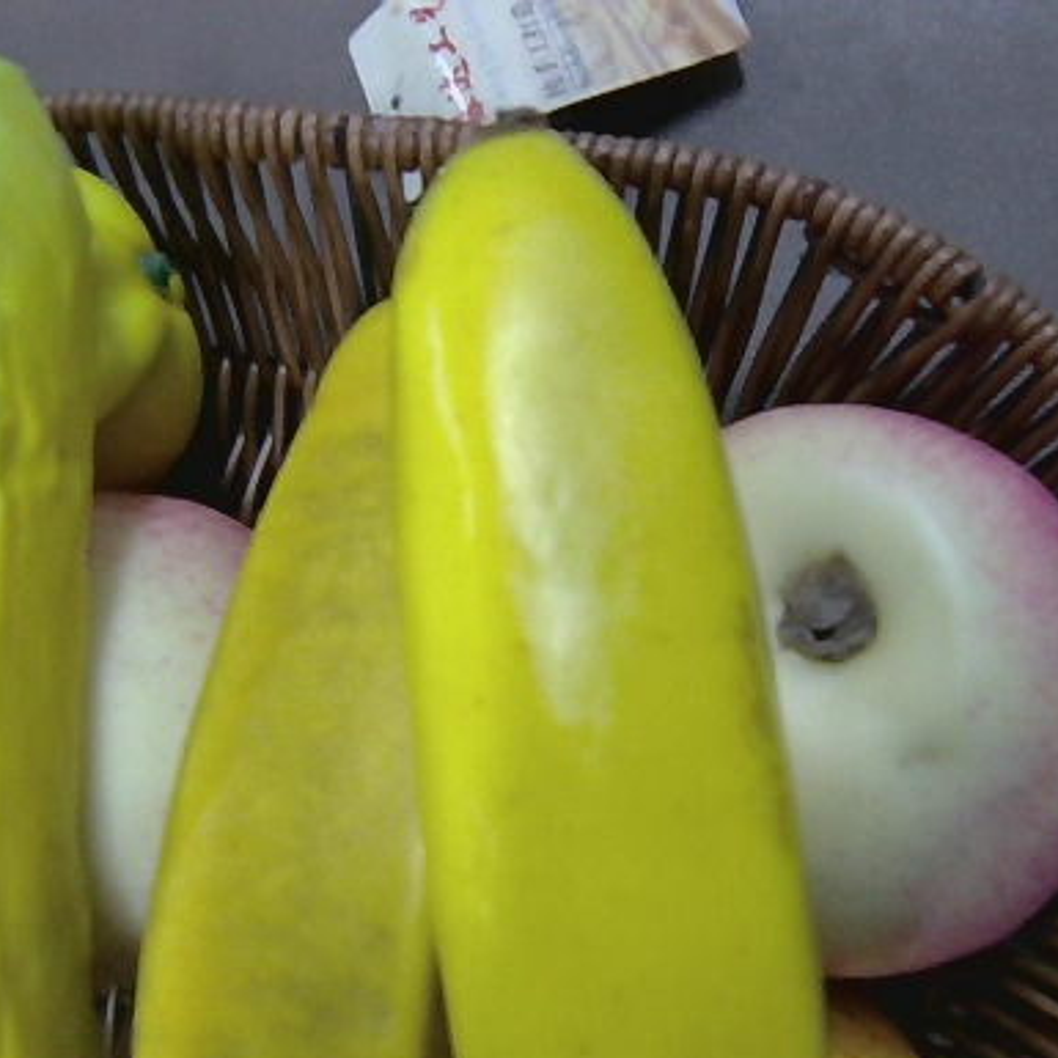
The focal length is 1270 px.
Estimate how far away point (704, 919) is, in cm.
11.2
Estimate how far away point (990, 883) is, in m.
0.16
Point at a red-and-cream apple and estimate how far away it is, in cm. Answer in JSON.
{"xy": [946, 616], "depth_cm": 15.6}
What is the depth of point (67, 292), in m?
0.17
